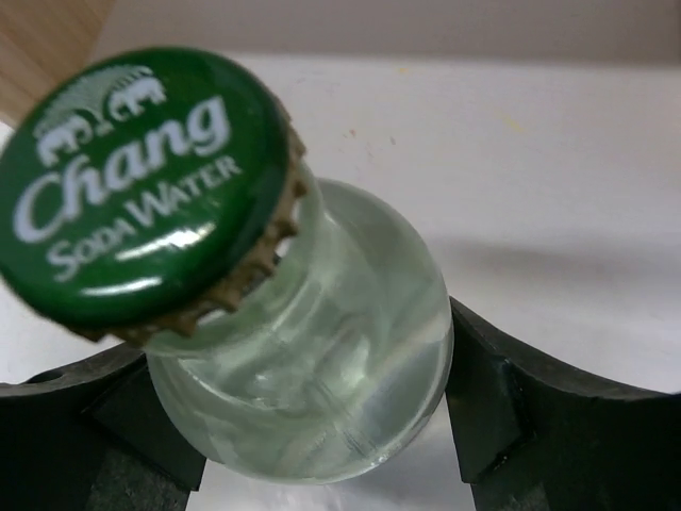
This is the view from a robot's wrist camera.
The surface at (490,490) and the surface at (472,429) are 1.5 cm apart.
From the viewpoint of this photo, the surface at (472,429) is 10.4 cm away.
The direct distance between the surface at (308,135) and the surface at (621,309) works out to 17.8 cm.
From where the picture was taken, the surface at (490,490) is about 9.1 cm away.
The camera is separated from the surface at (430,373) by 9.4 cm.
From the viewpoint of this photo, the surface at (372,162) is 22.5 cm away.
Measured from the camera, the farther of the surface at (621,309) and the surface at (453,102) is the surface at (453,102).
